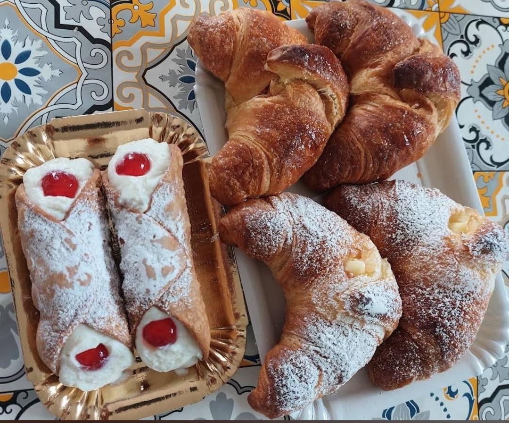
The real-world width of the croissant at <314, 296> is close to 0.060 meters.
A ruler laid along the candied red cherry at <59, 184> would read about 0.020 meters.
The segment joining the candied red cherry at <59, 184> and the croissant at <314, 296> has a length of 0.152 meters.
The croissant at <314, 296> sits 0.395 meters from the camera.
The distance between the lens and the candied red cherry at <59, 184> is 0.386 meters.
